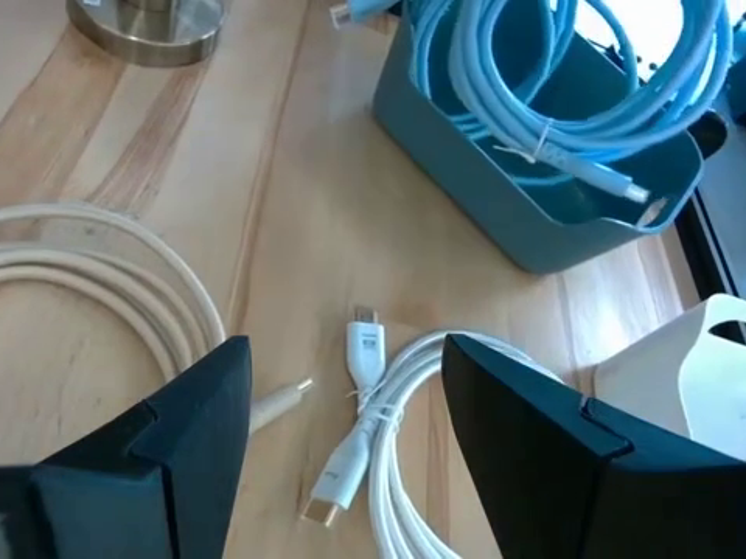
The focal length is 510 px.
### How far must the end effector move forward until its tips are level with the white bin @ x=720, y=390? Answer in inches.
7.2 in in the pointing direction.

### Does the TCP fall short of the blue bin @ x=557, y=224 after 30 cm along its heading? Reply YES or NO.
NO

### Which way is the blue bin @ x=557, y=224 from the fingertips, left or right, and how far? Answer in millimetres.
It's 132 mm right.

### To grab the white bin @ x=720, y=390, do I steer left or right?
Hmm, right.

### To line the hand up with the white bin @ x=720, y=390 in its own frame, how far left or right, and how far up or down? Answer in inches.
The gripper should go 9.8 in right and 4.9 in down.

